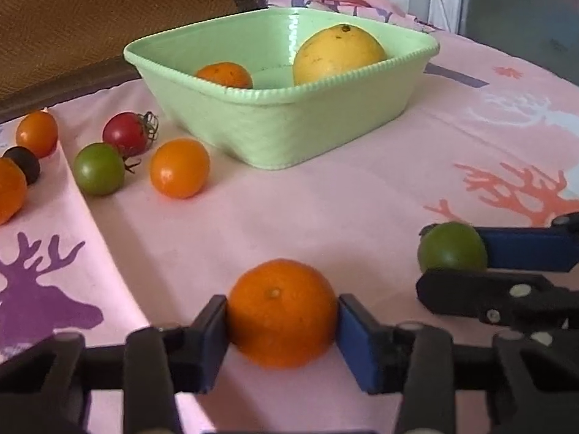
### In a left-right flipped copy of this picture, which side would the green tomato @ column 100, row 168 be on relative to the large yellow fruit @ column 339, row 52, right or left?
right

### Suppose a lens blur is added that grows stronger with distance from the camera. Which of the orange mandarin @ column 282, row 313 or the orange tomato @ column 179, row 168 would be more blurred?
the orange tomato

### If the image is cropped to the columns between its right edge and the green tomato @ column 100, row 168's center, is the orange mandarin @ column 282, row 313's center inside the crop?
yes

### Tracing a straight line with your finger from the orange tomato @ column 179, row 168 toward the orange mandarin @ column 282, row 313, do you move right or left?
right

